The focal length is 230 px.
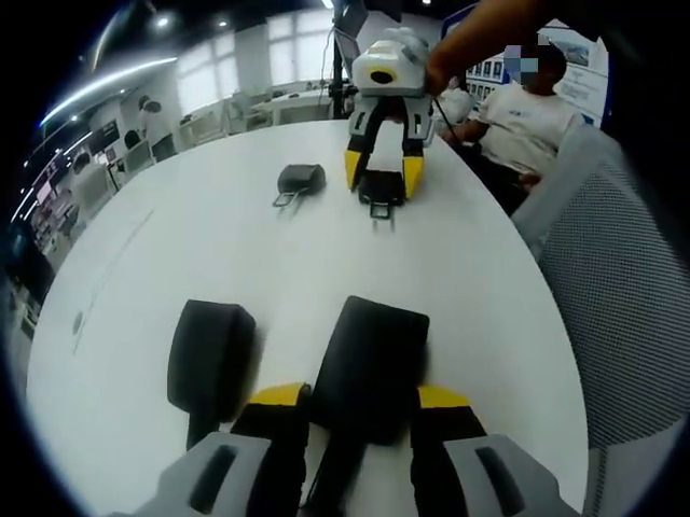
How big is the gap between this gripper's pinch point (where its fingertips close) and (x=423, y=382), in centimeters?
3.7

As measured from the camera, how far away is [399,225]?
0.700 ft

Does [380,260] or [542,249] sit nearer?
[380,260]

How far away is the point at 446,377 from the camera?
12.3 centimetres

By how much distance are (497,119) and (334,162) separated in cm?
80.4

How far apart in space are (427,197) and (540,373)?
0.22m

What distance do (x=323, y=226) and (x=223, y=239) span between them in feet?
0.34

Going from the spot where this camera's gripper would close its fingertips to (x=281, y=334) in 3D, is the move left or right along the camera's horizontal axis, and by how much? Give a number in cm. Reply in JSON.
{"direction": "left", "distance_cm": 5.1}

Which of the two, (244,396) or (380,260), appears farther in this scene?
(380,260)

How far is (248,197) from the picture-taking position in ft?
0.83

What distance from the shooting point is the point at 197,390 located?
0.303 ft

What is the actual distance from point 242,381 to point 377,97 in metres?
0.32

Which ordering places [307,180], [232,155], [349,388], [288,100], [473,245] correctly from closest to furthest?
[349,388] → [473,245] → [307,180] → [232,155] → [288,100]

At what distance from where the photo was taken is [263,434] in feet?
0.20

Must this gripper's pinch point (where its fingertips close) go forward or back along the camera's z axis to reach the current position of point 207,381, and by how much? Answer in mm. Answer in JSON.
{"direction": "back", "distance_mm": 20}

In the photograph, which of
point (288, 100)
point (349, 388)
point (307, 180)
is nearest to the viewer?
point (349, 388)

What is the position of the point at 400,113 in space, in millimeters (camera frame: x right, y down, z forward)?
(61, -220, 243)

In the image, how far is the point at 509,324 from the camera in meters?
0.14

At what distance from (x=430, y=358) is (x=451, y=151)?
1.391 ft

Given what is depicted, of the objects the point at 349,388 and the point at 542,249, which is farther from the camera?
the point at 542,249

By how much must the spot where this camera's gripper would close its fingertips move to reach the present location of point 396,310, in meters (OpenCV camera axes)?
(0.019, -0.041, 0.007)

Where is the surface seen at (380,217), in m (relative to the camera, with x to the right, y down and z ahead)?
(0.025, -0.061, 0.220)

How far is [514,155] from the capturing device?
0.59 metres

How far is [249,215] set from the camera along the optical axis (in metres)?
0.23

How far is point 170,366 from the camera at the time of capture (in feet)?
0.31

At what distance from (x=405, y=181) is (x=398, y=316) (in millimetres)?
172

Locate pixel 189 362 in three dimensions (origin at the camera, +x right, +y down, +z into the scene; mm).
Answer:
(-92, 46, 97)
